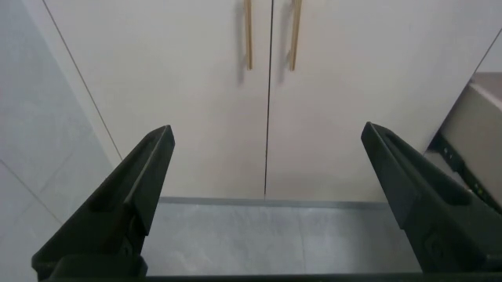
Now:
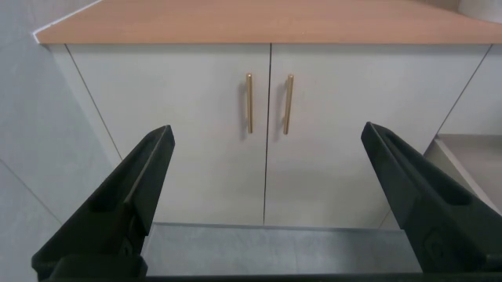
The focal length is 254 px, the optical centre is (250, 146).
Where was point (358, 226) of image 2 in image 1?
[371, 200]
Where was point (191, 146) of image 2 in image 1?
[180, 91]
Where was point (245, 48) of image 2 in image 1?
out of view
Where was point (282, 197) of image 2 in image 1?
[287, 162]
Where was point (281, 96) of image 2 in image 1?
[288, 19]
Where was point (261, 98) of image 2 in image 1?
[263, 21]
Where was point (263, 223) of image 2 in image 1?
[264, 197]
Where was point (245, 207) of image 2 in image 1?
[243, 176]
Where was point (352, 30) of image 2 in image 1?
out of view
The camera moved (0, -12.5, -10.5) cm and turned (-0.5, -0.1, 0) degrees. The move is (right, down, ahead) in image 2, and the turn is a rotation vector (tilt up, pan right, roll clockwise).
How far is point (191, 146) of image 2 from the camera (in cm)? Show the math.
Match in image 1: (180, 91)
Lens distortion: small
Corrected for the turn = (180, 91) rotated by (0.5, 0.1, 0) degrees = (180, 89)
Disparity in y = 89 - 146 = -57 px
Pixels from centre = 89 - 146 = -57 px
Depth = (focal length * move down - pixels from centre * move ahead) / disparity = (254 * (-12.5) - (-57) * (-10.5)) / (-57) = (-3175 - 598.5) / (-57) = -3773.5 / (-57) = 66.2 cm
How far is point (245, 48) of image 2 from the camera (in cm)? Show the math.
Match in image 1: out of view, so can't triangulate
Depth ≈ 48.4 cm
